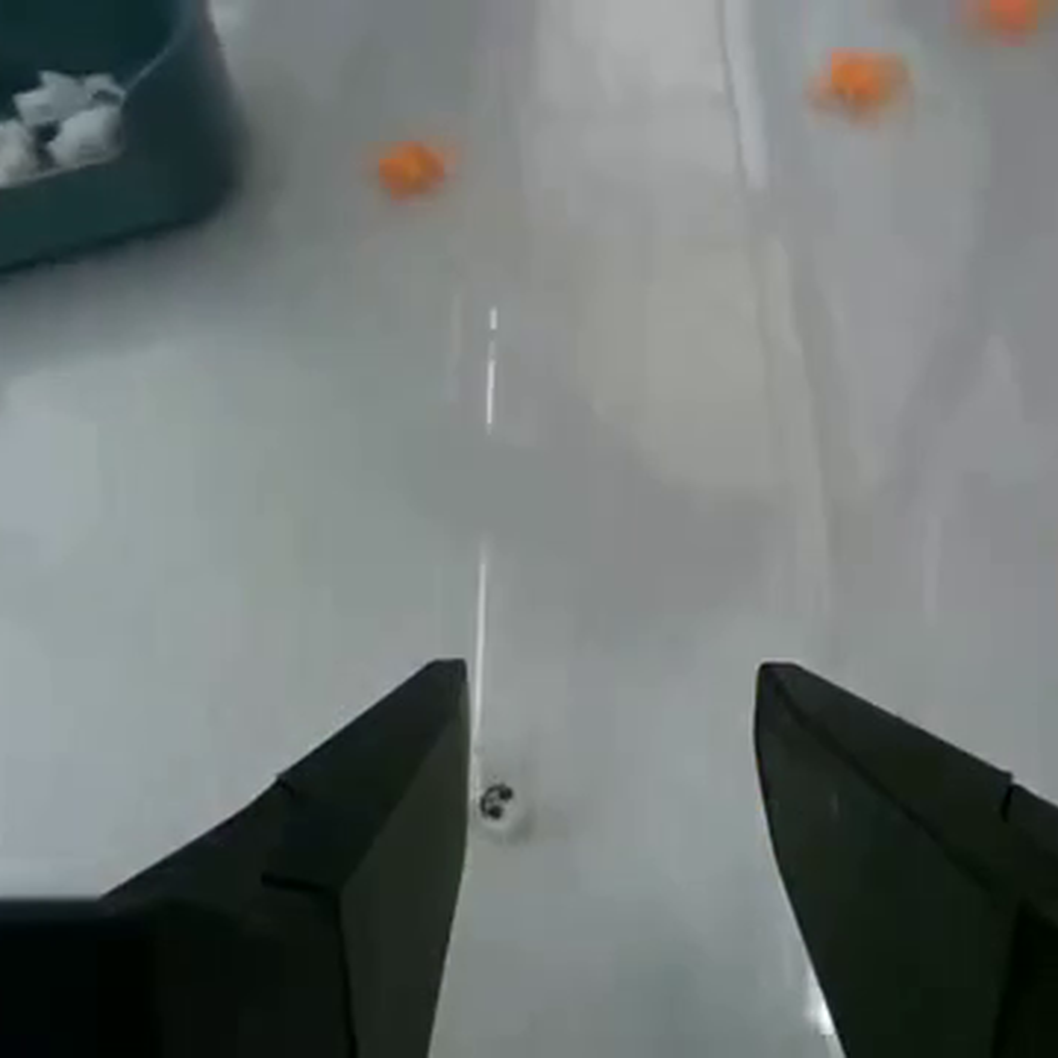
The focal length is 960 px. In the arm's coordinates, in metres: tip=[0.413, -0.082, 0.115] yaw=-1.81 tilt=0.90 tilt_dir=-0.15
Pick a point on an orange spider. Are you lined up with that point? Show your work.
Orange spider: at (862, 77)
Going straight down, the gripper lands at: (635, 892)
Offset right in the image ≈ 0.090 m
Offset up in the image ≈ 0.248 m
Image right, in the arm's axes = (cos(yaw), sin(yaw)) = (cos(-1.81), sin(-1.81)) = (-0.237, -0.972)
Image up, in the arm's axes = (-sin(yaw), cos(yaw)) = (0.972, -0.237)
Move = offset right × image right + offset up × image up = 0.090 × (-0.237, -0.972) + 0.248 × (0.972, -0.237) = (0.220, -0.146) m
New position = tip + move = (0.413, -0.082) + (0.220, -0.146) = (0.633, -0.228) m
Length of the move = √(0.220² + (-0.146)²) = 0.264 m
Lined up (within 0.02 m)? 0.264 ≥ 0.02, so no
